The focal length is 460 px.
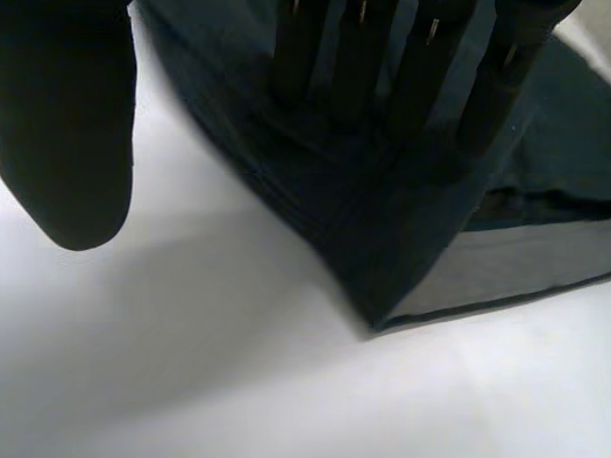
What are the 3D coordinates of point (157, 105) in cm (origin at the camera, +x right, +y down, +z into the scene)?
(-6.1, -5.2, 18.8)

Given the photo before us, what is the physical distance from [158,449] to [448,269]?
15.1 centimetres

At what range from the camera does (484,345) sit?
0.22 metres

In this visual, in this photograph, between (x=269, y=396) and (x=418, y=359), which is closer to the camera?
(x=269, y=396)

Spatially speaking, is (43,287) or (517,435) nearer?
(43,287)

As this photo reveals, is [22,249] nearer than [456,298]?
Yes

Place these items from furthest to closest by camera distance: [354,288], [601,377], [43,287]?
[601,377]
[354,288]
[43,287]

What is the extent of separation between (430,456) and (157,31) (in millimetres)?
210

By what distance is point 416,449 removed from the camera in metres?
0.17

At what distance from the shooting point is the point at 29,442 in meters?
0.12

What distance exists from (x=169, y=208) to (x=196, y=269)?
26 millimetres

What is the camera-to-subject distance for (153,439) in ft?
0.43

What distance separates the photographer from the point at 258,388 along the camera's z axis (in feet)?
0.50

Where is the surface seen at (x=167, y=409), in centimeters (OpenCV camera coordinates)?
(-4.2, 5.4, 13.7)

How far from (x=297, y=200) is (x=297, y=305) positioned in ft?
0.15

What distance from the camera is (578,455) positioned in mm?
217

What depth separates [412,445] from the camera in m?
0.17

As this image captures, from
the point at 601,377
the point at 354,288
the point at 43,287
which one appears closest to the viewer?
the point at 43,287

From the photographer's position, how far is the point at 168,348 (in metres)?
0.15

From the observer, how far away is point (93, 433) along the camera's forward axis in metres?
0.12

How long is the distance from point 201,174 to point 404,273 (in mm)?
95

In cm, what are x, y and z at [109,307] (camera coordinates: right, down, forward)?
(-6.1, 2.5, 14.2)
